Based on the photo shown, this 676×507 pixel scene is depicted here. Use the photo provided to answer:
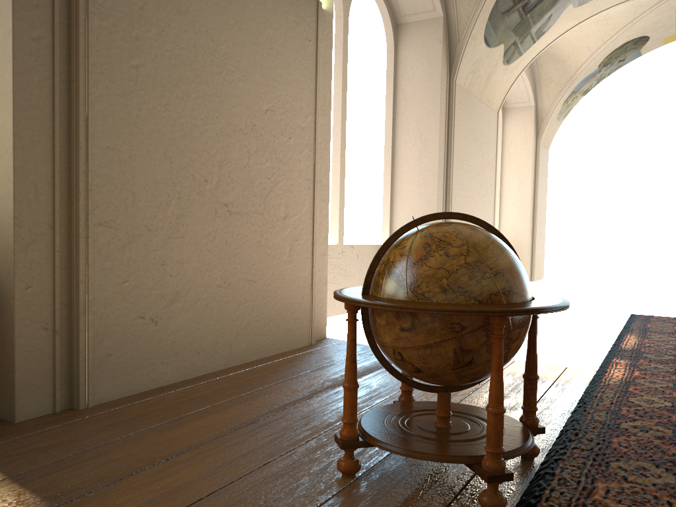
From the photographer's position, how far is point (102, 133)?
4290mm

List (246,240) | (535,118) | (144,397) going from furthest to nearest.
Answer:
1. (535,118)
2. (246,240)
3. (144,397)

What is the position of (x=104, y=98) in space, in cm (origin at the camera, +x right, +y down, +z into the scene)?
(-171, -122, 429)

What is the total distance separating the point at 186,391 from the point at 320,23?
175 inches

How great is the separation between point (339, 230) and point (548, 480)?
21.7ft

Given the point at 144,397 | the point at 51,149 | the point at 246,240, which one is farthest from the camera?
the point at 246,240

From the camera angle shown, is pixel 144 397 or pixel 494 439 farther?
pixel 144 397

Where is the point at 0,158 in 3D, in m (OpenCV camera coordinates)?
(-2.24, -0.71, 3.88)

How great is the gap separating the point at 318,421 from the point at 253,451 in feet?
2.26

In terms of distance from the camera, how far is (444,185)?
10857mm

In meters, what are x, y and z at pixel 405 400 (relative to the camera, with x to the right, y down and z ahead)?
(0.44, 0.88, 3.80)

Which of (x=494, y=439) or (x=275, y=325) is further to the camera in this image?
(x=275, y=325)

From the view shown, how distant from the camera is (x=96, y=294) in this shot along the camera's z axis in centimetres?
430

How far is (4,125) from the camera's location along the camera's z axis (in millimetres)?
3850

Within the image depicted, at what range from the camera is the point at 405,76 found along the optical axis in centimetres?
1086

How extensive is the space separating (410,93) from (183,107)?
6677mm

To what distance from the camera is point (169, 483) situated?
302 cm

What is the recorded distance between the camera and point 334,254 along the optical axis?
365 inches

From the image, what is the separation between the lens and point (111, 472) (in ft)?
10.3

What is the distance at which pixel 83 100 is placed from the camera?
4.14 metres

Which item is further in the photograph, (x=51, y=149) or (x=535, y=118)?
(x=535, y=118)

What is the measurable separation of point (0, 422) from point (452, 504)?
300cm

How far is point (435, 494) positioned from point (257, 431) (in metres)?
1.35
